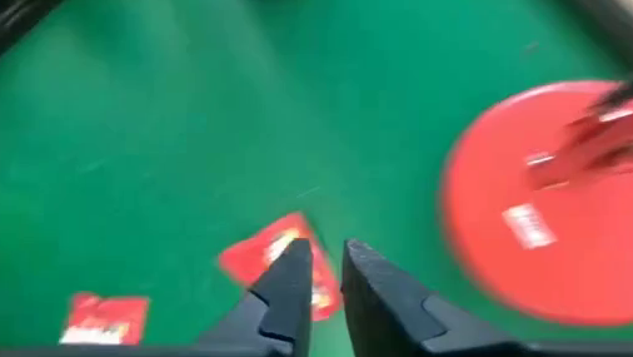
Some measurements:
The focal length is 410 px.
* **less depth (the point at (59, 269) vs the point at (289, 330)):** The point at (289, 330).
* **extra camera distance the point at (115, 184) compared to the point at (470, 3):** 0.060 m.
* **distance camera to the point at (405, 307):** 0.069 m.
* **the point at (131, 259) depth estimate:** 0.349 m.
